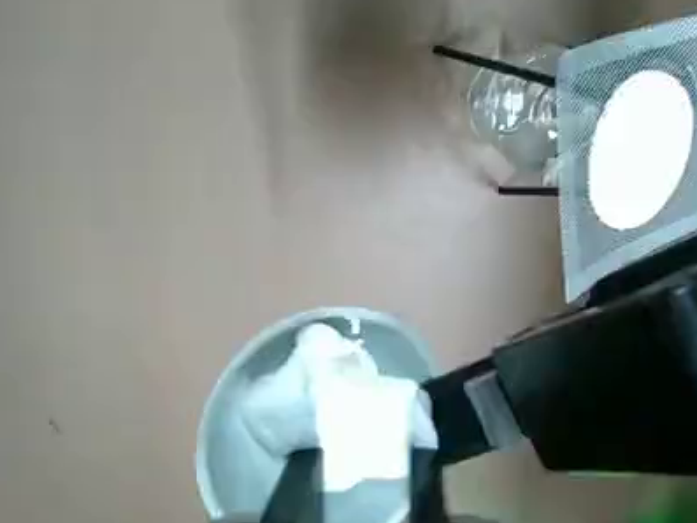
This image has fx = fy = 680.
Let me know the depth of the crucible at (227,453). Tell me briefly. Around 7.3 inches.
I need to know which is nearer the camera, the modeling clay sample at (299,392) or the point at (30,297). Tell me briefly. It looks like the modeling clay sample at (299,392) is nearer.
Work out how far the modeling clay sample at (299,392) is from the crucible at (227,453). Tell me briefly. Estimated: 1.7 inches.
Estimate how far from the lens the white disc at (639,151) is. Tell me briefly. That's 12.7 inches.
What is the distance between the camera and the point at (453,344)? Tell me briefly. Its depth is about 18.8 inches.
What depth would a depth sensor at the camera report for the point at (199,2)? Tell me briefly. It's roughly 13.3 inches from the lens.
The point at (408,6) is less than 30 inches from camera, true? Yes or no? Yes
